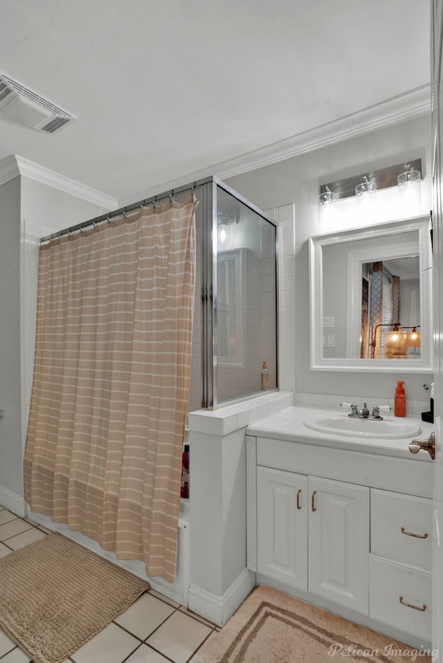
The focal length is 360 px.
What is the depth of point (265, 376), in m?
2.295
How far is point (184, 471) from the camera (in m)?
1.855
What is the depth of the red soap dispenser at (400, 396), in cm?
194.4
